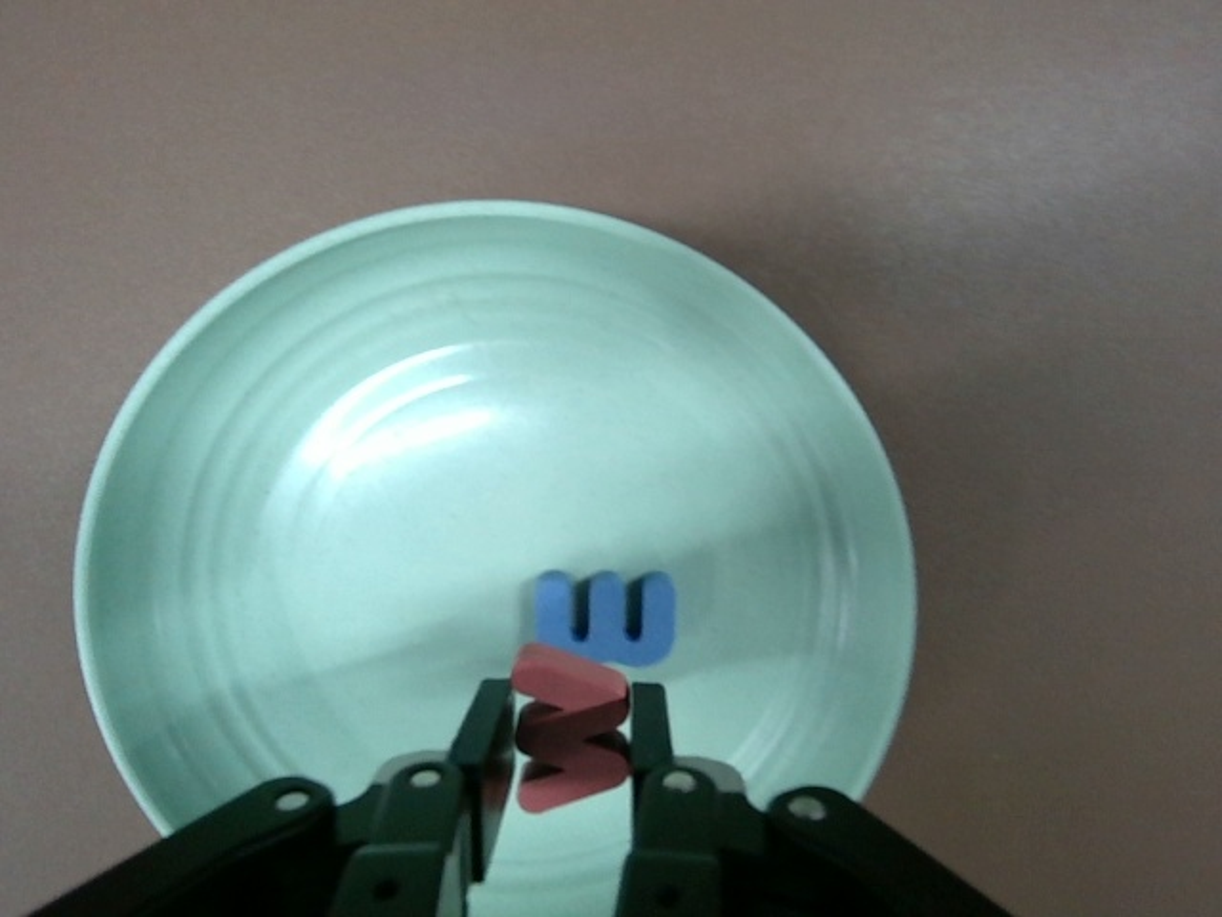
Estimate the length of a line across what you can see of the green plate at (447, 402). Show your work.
Actual span ~ 18.8 cm
Edge pixels: (81, 527), (896, 490)
Apparent span = sqrt((896 - 81)**2 + (527 - 490)**2) = 816 px
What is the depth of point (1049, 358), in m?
0.20
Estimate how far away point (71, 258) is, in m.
0.18
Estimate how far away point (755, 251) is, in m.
0.19
